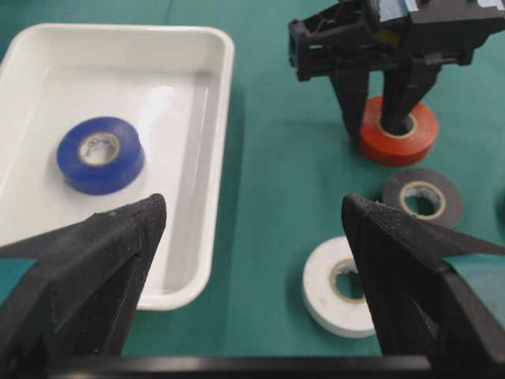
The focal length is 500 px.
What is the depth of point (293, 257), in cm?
42.0
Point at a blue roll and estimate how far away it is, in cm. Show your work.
Location: (100, 153)
Edge pixels: (60, 169), (140, 143)
Size in pixels = √((140 - 60)² + (169 - 143)²) = 84 px
Actual size ≈ 7.3 cm
Depth = focal length × actual size / size in pixels = 500 × 7.3 / 84 = 43.5 cm
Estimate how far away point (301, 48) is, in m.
0.360
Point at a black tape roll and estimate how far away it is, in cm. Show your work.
Location: (428, 185)
Edge pixels: (389, 178), (462, 210)
Size in pixels = √((462 - 389)² + (210 - 178)²) = 80 px
Actual size ≈ 6.5 cm
Depth = focal length × actual size / size in pixels = 500 × 6.5 / 80 = 40.6 cm
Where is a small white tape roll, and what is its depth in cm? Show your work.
Location: (344, 316)
Edge pixels: (318, 246), (346, 336)
Size in pixels = √((346 - 318)² + (336 - 246)²) = 94 px
Actual size ≈ 7.2 cm
Depth = focal length × actual size / size in pixels = 500 × 7.2 / 94 = 38.3 cm
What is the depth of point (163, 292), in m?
0.405
